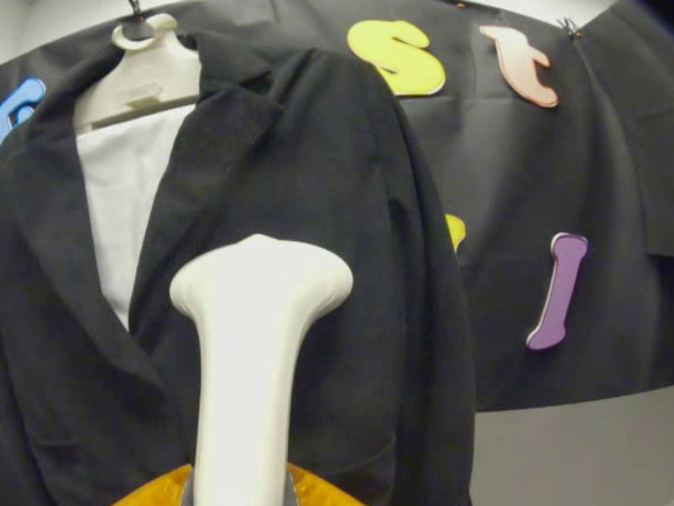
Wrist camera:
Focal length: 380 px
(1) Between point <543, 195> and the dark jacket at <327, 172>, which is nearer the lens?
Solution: the dark jacket at <327, 172>
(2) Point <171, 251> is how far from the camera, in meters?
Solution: 0.248 meters
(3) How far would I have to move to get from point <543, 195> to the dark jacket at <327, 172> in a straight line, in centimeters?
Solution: 64.3 centimeters
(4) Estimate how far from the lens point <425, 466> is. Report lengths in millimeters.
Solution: 286 millimeters
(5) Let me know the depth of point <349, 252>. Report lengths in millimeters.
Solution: 268 millimeters
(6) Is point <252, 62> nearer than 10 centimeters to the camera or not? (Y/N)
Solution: N
